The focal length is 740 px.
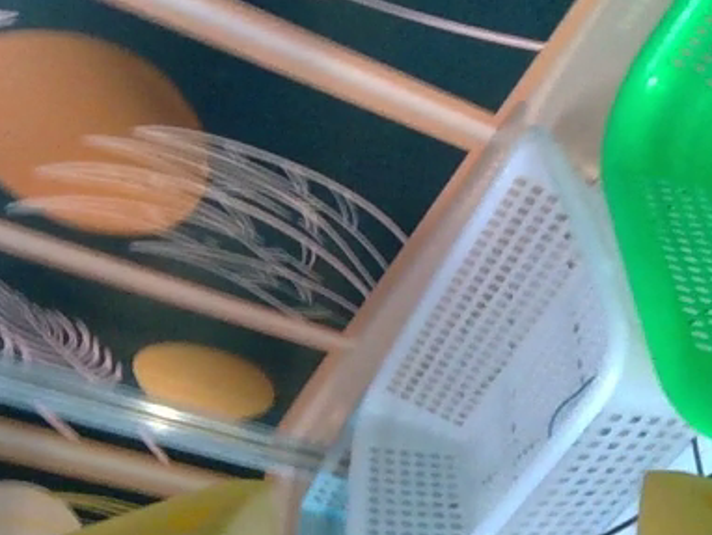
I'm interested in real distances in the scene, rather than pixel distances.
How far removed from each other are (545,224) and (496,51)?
13.9 cm

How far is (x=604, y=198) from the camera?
0.404 metres

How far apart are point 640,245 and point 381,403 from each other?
1.233 ft

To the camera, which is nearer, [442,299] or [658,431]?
[658,431]

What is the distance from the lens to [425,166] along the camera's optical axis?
25.25 inches

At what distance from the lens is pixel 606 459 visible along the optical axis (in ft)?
1.276

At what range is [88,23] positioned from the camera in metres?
0.579

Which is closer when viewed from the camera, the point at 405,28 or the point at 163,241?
the point at 405,28

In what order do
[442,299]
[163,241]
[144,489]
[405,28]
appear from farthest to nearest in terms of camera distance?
[144,489], [163,241], [442,299], [405,28]

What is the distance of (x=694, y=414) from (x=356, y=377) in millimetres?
652

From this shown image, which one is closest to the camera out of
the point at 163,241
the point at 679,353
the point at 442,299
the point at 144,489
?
the point at 679,353

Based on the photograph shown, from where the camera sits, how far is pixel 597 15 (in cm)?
50.8

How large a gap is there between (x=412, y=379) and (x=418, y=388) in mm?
11

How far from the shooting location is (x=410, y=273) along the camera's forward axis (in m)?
0.753

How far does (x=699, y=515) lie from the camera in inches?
2.91

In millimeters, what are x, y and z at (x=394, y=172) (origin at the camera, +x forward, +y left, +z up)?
(652, -35, 85)

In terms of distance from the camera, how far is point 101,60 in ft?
1.979

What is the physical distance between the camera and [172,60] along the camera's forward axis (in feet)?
1.951

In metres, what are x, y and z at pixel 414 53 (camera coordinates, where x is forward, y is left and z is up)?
(0.556, -0.045, 0.164)

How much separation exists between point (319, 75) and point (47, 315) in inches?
19.42

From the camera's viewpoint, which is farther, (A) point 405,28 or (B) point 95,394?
(B) point 95,394

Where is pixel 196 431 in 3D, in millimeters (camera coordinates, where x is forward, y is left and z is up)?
(1018, 210, -218)

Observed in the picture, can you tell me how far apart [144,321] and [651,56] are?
65.2 centimetres
